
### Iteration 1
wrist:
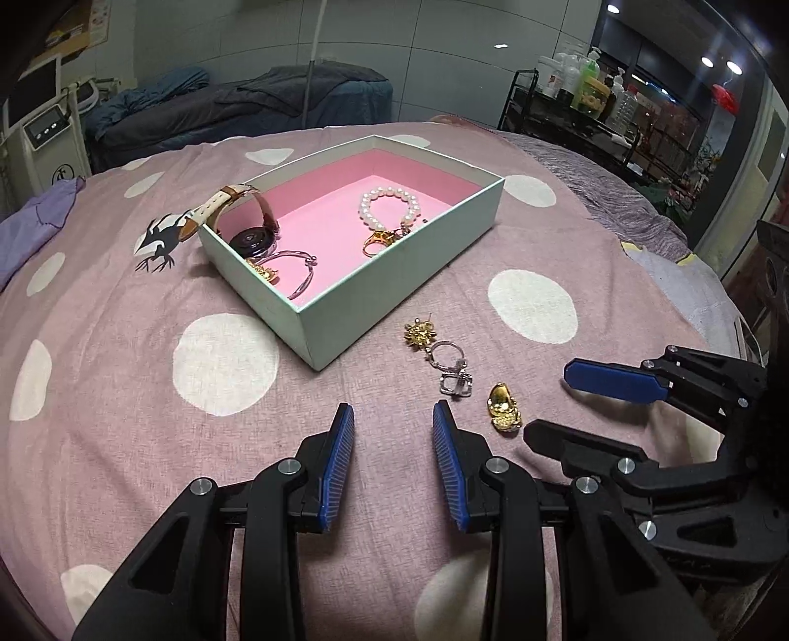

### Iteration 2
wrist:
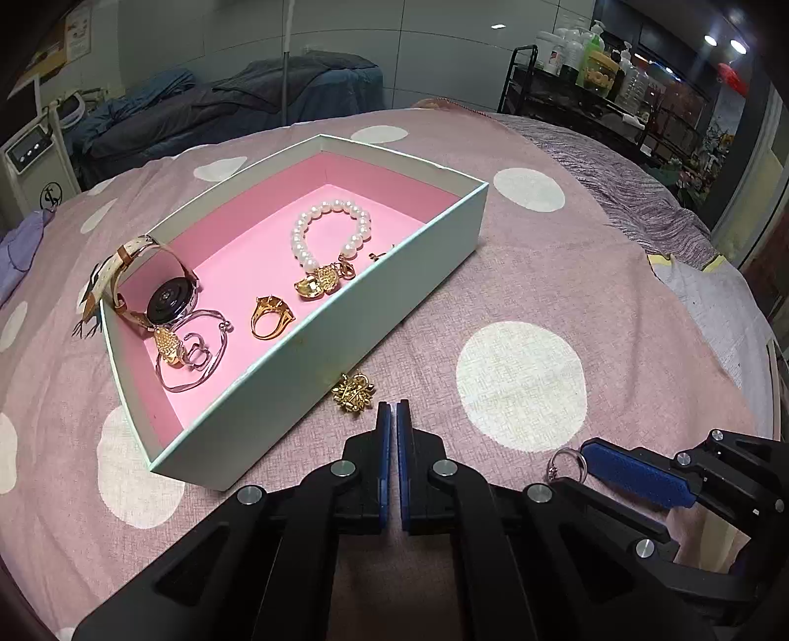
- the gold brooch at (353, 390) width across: 0.019 meters.
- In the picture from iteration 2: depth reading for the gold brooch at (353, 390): 0.131 meters.
